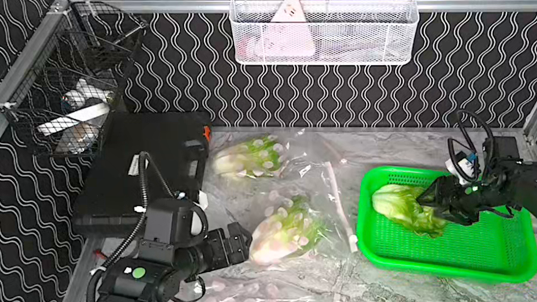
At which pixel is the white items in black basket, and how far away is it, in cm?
(80, 122), 73.7 cm
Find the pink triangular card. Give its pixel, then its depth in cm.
(278, 41), 89.3 cm
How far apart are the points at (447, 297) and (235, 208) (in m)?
0.540
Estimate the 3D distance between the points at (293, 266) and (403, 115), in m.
0.565
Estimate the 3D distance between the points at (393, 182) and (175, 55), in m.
0.637
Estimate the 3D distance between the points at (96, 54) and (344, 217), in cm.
67.0
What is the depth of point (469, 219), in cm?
88.1
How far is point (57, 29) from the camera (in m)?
0.874
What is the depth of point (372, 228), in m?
1.024
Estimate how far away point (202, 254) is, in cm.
66.7
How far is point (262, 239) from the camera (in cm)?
92.0
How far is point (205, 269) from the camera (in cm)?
68.8
